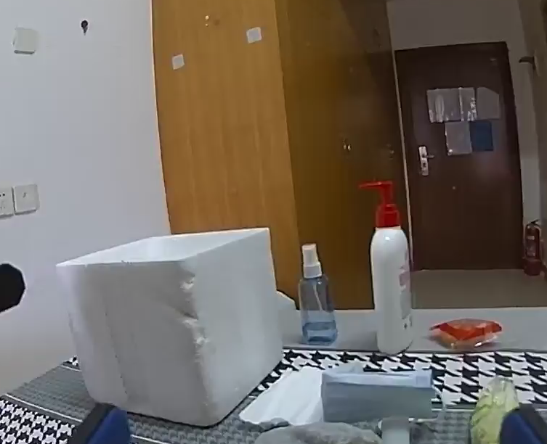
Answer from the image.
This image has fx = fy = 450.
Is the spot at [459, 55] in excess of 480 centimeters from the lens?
Nope
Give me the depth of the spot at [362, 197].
Close to 252.4 centimeters.
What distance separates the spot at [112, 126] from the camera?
The depth is 160.7 centimeters.
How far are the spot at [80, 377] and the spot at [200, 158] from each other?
About 134.3 centimeters apart.
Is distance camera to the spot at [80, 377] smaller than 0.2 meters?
Nope
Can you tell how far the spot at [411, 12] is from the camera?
Close to 366.2 centimeters.
